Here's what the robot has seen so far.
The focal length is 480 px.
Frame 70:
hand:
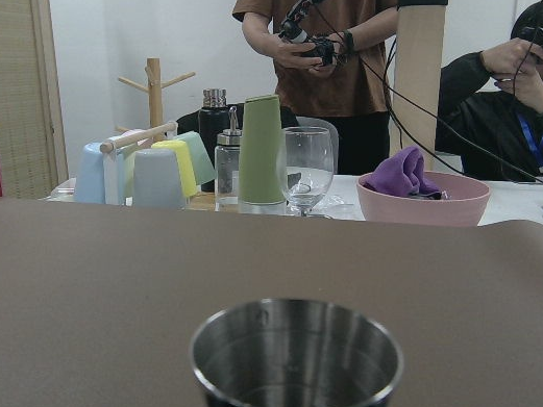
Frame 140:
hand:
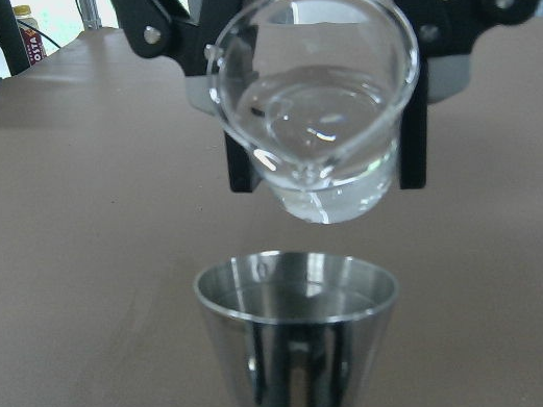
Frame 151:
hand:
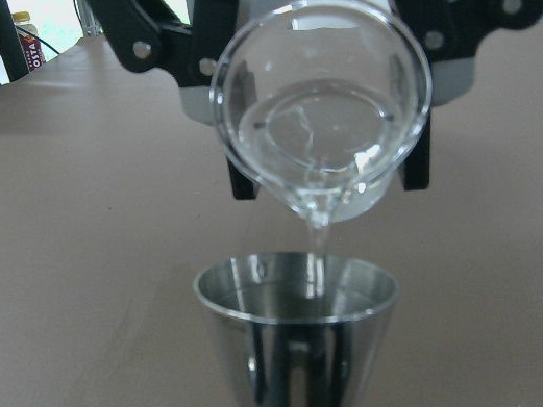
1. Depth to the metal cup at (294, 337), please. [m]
The picture puts the metal cup at (294, 337) at a depth of 0.13 metres.
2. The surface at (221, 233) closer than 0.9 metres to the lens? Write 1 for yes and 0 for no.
1
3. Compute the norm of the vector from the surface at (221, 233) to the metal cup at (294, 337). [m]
The vector from the surface at (221, 233) to the metal cup at (294, 337) has a length of 0.32 metres.
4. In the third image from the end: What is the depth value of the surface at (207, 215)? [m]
The surface at (207, 215) sits 0.57 metres from the camera.
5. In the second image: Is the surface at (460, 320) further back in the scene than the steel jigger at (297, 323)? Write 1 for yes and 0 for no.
1
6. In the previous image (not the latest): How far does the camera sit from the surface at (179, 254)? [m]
Seen from the camera, the surface at (179, 254) lies at a depth of 0.42 metres.
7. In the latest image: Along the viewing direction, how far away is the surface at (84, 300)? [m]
The distance from the camera to the surface at (84, 300) is 0.38 metres.
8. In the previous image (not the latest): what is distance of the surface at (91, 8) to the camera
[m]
The surface at (91, 8) appears at a camera distance of 1.14 metres.
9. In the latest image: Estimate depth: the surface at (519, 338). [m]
Measured from the camera, the surface at (519, 338) is 0.33 metres away.
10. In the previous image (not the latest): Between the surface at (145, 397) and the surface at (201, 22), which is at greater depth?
Between the surface at (145, 397) and the surface at (201, 22), the one lying at greater depth is the surface at (145, 397).
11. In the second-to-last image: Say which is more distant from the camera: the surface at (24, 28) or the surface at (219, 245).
For the surface at (24, 28) versus the surface at (219, 245), the deeper object is the surface at (24, 28).
